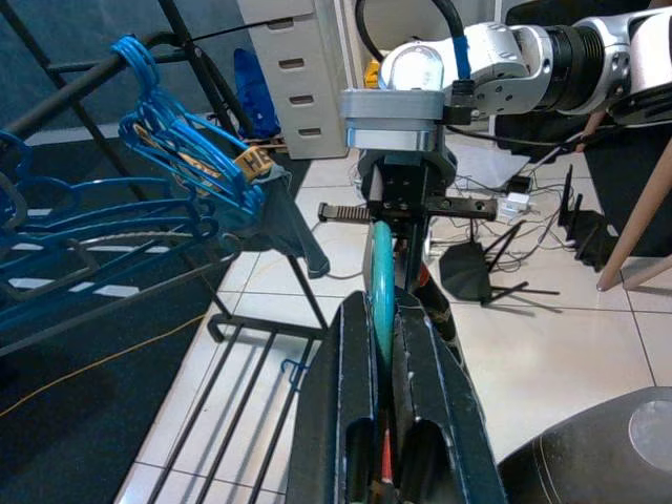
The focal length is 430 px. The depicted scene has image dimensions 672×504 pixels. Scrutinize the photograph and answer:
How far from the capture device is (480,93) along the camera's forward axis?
30.0cm

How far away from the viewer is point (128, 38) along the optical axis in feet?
1.58

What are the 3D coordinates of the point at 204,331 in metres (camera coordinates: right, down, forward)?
(-0.370, 0.222, 1.176)

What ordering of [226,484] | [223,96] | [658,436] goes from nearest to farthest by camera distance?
[658,436] → [223,96] → [226,484]

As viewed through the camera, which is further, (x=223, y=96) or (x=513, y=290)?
(x=513, y=290)

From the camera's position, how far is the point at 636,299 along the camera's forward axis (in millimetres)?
1070

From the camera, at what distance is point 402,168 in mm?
260

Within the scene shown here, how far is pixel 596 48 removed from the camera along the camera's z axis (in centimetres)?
29.5

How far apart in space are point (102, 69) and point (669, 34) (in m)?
0.52

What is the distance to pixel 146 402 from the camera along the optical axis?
3.399ft

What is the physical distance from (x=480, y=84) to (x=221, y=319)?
3.022ft

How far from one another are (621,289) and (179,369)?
117.2 centimetres

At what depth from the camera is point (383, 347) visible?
82mm

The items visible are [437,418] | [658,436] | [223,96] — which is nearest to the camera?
[437,418]

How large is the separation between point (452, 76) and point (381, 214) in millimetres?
108

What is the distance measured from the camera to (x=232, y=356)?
43.74 inches

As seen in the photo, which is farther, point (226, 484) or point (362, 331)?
point (226, 484)

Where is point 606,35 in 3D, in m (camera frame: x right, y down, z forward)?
(0.190, -0.153, 0.294)

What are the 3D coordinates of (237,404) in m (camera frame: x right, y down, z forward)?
(-0.241, 0.373, 1.025)

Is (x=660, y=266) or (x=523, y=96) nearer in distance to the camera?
(x=523, y=96)

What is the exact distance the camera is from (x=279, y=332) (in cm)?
104.1

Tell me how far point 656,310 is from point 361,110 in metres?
1.16

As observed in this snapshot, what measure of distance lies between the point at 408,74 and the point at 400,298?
0.740 ft
